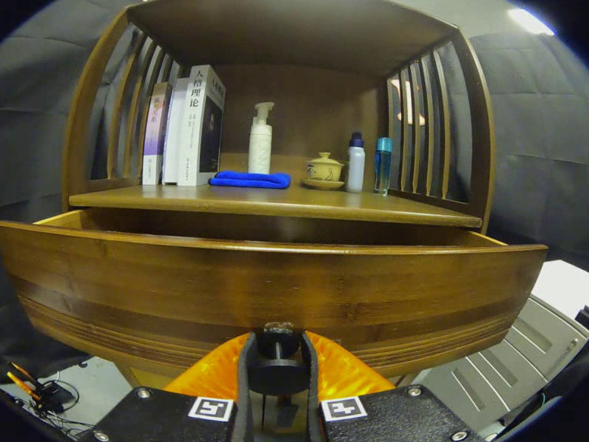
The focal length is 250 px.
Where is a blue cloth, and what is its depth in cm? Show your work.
Position in the image: (229, 177)
Edges: (212, 178), (289, 181)
Apparent size = √((289 - 212)² + (181 - 178)²) = 77 px
Real size ≈ 14.0 cm
Depth = focal length · real size / apparent size = 250 · 14.0 / 77 = 45.5 cm
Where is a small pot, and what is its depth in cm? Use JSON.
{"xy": [323, 170], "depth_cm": 46.2}
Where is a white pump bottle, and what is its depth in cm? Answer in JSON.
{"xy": [259, 143], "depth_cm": 45.3}
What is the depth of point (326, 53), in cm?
40.5
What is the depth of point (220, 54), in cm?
42.2
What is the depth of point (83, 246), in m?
0.129
